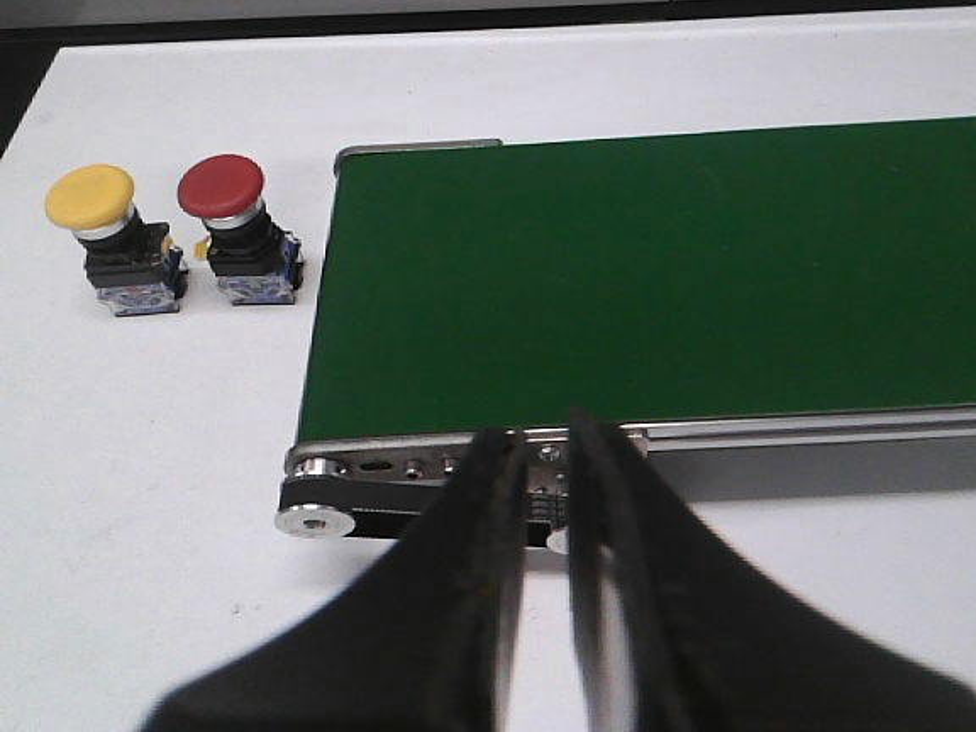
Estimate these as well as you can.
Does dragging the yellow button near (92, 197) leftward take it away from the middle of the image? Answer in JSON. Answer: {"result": "yes"}
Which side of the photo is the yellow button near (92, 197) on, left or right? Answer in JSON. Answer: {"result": "left"}
